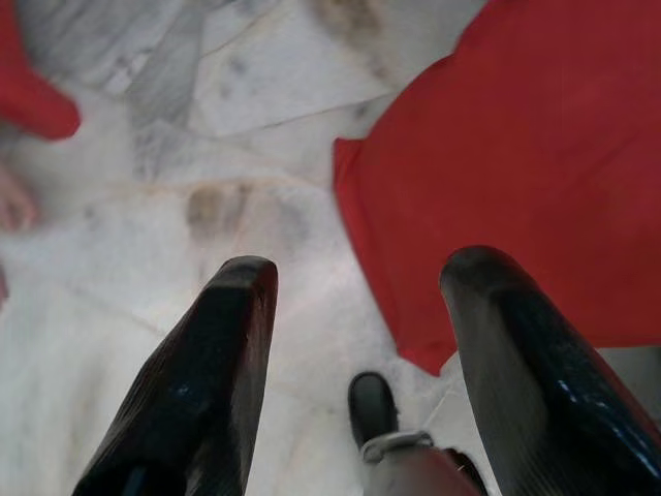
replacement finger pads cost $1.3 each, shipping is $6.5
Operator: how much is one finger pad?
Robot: $1.3 each
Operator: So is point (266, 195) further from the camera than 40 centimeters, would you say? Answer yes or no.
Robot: yes
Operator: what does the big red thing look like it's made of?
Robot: It looks like fabric.
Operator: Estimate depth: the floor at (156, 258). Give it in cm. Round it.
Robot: about 68 centimeters
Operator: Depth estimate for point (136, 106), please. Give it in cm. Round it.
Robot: about 73 centimeters
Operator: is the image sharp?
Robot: No, it's fairly soft and blurry, especially on the floor.
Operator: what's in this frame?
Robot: Two dark gripper fingers point over a pale stone floor, with a large red fabric-like item on the right, another bit of red at the top left and a black rounded object near the bottom.
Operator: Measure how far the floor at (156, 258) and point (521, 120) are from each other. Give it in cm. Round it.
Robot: about 56 centimeters
